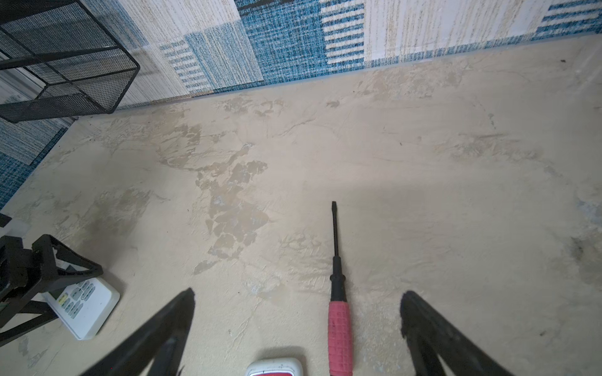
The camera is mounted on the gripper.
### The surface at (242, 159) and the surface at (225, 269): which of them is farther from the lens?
the surface at (242, 159)

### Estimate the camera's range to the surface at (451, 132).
279 mm

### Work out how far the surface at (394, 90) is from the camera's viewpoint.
341 mm

